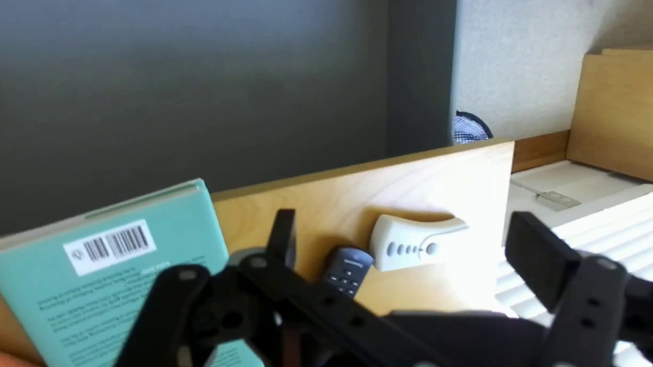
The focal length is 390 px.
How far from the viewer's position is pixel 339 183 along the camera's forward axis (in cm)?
39.9

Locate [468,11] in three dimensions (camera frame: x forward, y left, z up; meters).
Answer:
(1.258, -0.455, 0.552)

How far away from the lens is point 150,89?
511 mm

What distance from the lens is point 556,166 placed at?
164.3 cm

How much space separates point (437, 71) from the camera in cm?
52.2

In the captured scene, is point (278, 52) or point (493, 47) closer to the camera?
point (278, 52)

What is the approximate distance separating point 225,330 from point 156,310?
0.026 metres

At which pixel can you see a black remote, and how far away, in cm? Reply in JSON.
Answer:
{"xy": [348, 268], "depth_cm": 41.0}

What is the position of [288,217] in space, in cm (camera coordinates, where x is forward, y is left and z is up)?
(14.7, 1.4, -1.3)

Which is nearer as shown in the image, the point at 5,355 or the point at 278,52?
the point at 5,355

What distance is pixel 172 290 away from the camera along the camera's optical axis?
0.330 feet

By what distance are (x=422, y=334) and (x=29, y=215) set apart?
57.7cm

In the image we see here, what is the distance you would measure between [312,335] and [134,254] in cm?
27.3

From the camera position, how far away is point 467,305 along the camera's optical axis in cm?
54.7

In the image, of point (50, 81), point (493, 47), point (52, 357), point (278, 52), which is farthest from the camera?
point (493, 47)

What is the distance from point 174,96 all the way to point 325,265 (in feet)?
1.009

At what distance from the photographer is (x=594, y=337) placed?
80 millimetres

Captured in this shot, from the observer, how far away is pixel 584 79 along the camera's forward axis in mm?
1557
